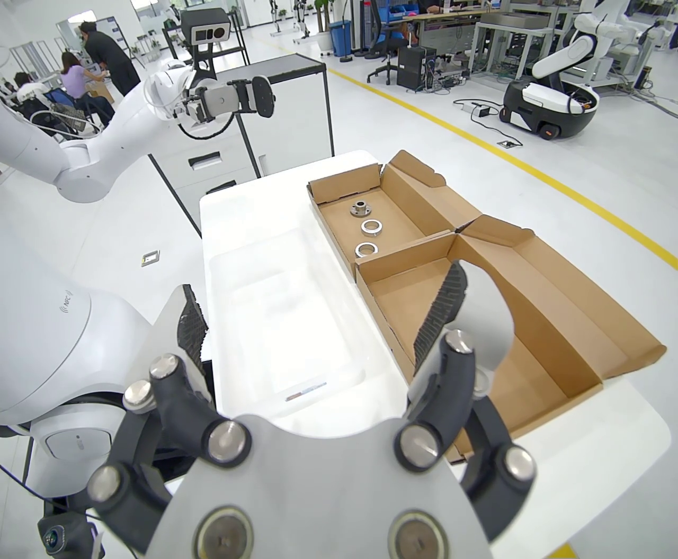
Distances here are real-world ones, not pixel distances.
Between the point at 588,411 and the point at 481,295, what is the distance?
45.2 cm

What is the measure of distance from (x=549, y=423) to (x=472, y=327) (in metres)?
0.417

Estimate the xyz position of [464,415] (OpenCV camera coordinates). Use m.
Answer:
(0.035, 0.038, 0.063)

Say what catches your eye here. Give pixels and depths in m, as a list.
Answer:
- hub (360, 208): 0.670 m

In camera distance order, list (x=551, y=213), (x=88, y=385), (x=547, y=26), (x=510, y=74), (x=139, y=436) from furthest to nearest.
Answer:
(x=510, y=74), (x=547, y=26), (x=551, y=213), (x=88, y=385), (x=139, y=436)

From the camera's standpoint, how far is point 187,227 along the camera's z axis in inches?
72.34

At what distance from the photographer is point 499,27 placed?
265.1 cm

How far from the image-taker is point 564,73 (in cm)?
234.8

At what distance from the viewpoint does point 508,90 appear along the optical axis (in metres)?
2.179

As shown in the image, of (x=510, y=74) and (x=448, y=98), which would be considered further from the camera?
(x=510, y=74)

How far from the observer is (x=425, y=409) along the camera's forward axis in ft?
0.210

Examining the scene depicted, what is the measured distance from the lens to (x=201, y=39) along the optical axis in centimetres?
36.6

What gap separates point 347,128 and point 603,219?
2.237m

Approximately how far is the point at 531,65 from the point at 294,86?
350.1cm

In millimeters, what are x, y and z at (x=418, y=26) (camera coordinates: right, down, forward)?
(1185, -3108, 3089)

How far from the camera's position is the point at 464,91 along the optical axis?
2934 mm

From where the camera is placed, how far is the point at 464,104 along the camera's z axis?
2.691 meters

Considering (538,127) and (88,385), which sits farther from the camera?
(538,127)
